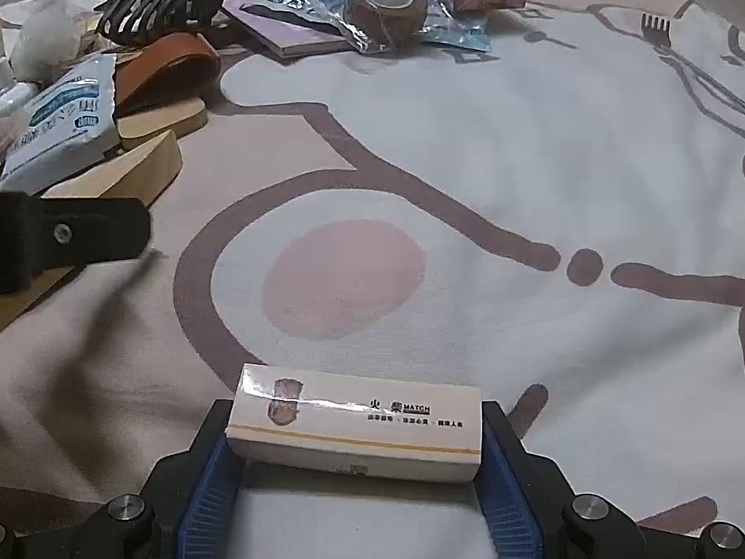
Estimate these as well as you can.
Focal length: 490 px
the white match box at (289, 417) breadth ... 21 mm
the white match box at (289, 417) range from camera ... 100 mm
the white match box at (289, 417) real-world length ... 53 mm
